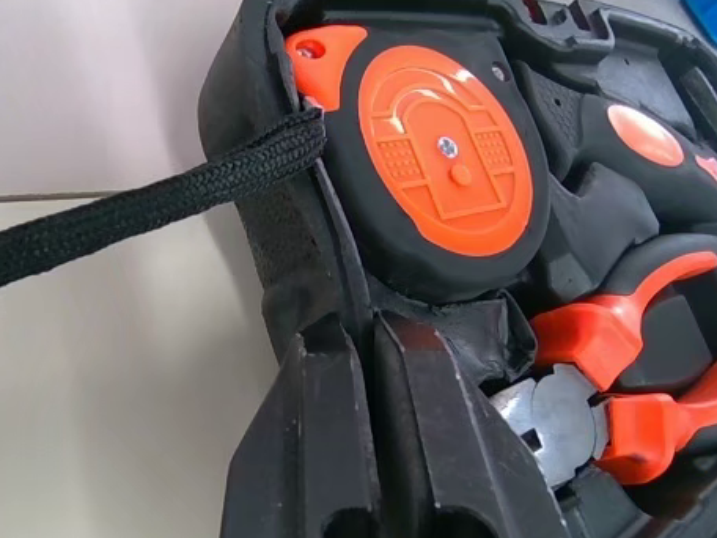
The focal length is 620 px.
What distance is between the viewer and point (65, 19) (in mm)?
144

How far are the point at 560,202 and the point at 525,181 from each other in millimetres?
24

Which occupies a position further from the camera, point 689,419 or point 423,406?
point 689,419

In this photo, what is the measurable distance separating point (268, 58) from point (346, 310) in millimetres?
45

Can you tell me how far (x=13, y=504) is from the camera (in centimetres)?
9.6

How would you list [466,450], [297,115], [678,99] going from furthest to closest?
[678,99], [297,115], [466,450]

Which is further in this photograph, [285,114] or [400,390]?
[285,114]

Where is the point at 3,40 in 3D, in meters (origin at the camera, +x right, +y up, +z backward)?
(-0.077, 0.050, -0.132)

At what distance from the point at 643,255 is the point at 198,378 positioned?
0.113m

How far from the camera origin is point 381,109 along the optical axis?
0.116m

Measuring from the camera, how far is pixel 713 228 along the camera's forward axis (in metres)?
0.201

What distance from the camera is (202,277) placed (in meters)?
0.133

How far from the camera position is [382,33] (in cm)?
12.6

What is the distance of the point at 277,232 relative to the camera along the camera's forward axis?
0.353 feet

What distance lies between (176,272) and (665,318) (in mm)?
127

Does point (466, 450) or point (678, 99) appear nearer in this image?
point (466, 450)

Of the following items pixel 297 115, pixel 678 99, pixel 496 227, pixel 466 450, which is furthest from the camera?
pixel 678 99

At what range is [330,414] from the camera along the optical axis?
2.66 inches

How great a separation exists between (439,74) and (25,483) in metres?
0.108

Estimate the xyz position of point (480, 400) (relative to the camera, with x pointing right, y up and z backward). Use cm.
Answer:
(1.4, -1.5, -7.3)

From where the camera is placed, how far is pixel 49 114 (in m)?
0.129

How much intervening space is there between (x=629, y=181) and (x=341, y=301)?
0.112 meters

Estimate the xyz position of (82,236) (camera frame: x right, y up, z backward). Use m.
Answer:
(-0.034, 0.004, -0.075)
